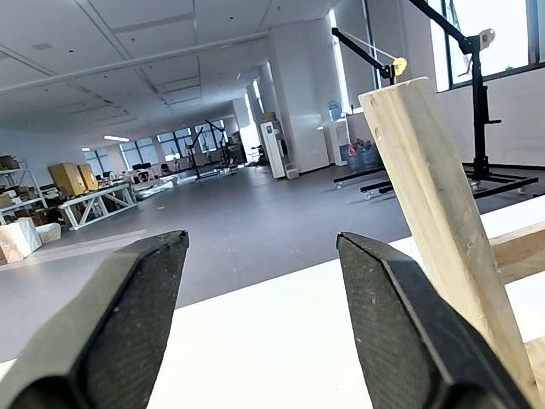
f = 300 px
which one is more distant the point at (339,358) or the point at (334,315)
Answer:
the point at (334,315)
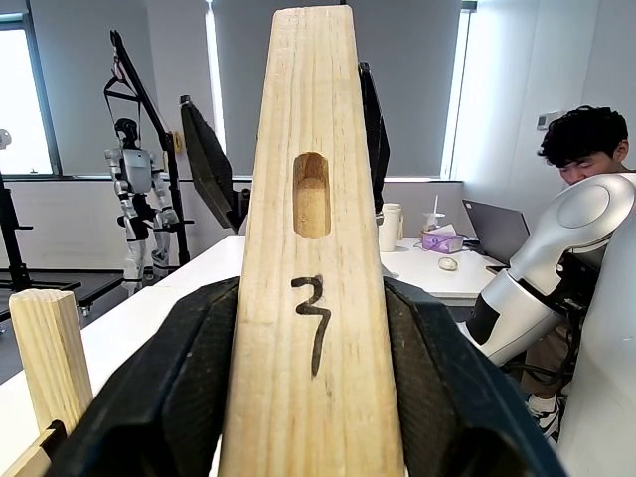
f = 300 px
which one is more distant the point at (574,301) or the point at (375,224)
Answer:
the point at (574,301)
